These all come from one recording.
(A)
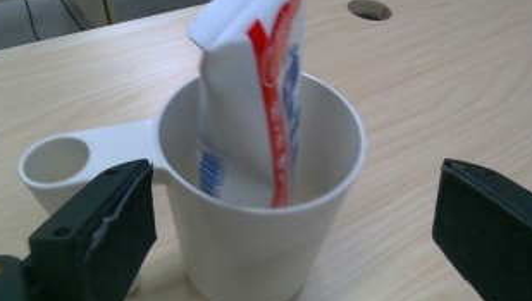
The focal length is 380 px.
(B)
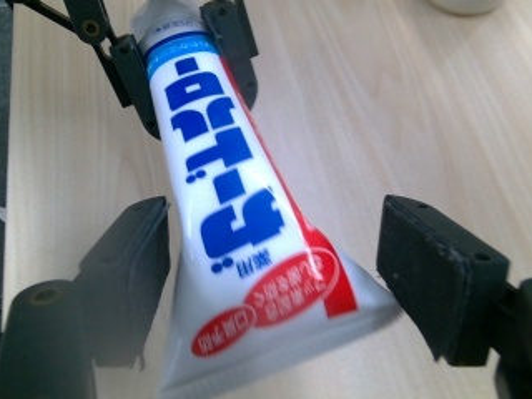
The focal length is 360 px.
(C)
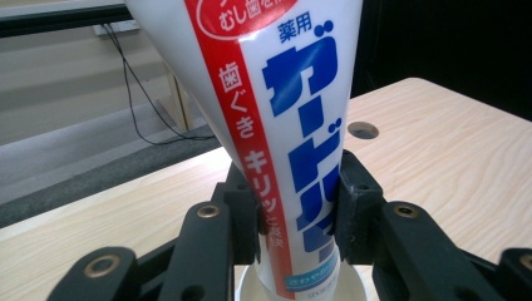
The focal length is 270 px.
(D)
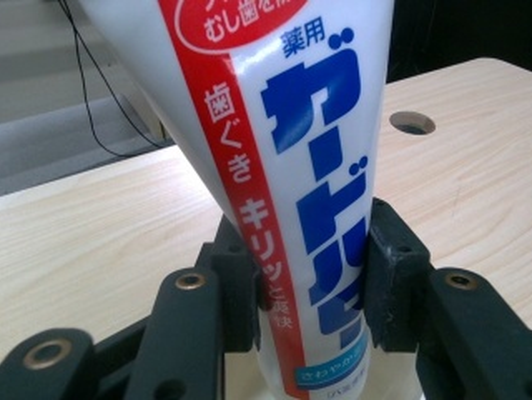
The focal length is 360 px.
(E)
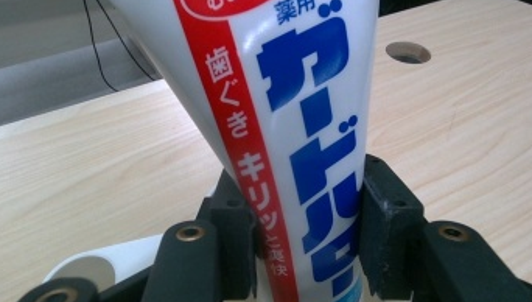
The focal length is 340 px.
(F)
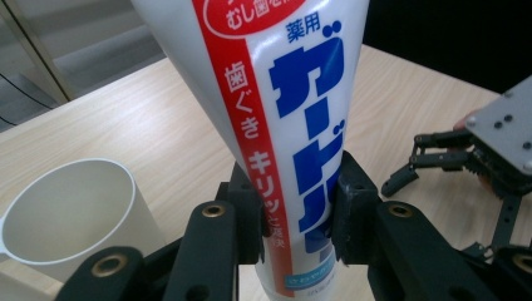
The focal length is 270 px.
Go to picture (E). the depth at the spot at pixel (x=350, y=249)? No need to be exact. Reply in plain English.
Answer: That's 4 inches.
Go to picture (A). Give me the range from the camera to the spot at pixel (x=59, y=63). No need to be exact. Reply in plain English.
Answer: It's roughly 12 inches from the lens.
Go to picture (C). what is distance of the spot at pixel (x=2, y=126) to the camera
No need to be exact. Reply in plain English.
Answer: It's 40 inches away.
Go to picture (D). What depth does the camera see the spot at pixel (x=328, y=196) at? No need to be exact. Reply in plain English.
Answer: It's about 3 inches away.
